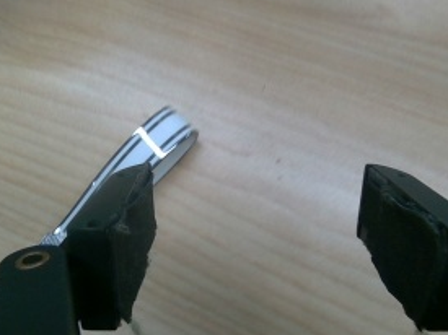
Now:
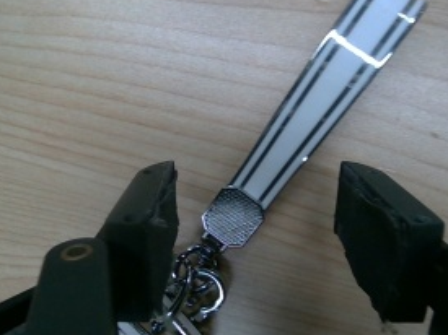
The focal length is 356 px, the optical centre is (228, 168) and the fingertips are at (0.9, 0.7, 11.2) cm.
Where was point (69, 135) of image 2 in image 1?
out of view
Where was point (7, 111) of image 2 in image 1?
out of view
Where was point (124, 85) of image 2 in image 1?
[2, 150]
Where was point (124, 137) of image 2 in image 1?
out of view
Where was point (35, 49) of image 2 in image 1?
out of view
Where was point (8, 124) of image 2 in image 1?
out of view
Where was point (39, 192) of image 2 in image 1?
out of view
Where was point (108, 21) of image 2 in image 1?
[1, 104]
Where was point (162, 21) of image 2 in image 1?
[38, 111]
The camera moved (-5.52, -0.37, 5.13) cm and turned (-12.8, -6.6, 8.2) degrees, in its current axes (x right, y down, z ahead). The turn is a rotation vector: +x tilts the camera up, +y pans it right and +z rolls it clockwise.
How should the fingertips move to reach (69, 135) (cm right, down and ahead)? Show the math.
Match in image 1: out of view, so can't triangulate
Depth by eye ≈ 12.7 cm
Right of the camera = (x - centre x) * depth / focal length = (69 - 228) * 12.7 / 356 = -5.7 cm
Down from the camera = (y - centre y) * depth / focal length = (135 - 168) * 12.7 / 356 = -1.2 cm
Offset = (right, down, depth) - fingertips = (-5.7, -1.2, 12.7) - (0.9, 0.7, 11.2) = (-6.6, -1.9, 1.5) cm
Would closing now pinch that exact spot? no
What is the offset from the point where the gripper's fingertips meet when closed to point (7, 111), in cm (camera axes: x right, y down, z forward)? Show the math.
Match in image 1: out of view, so can't triangulate
Depth by eye ≈ 13.0 cm
Right of the camera = (x - centre x) * depth / focal length = (7 - 228) * 13.0 / 356 = -8.1 cm
Down from the camera = (y - centre y) * depth / focal length = (111 - 168) * 13.0 / 356 = -2.1 cm
Offset = (right, down, depth) - fingertips = (-8.1, -2.1, 13.0) - (0.9, 0.7, 11.2) = (-9.0, -2.8, 1.8) cm
Would closing now pinch that exact spot? no
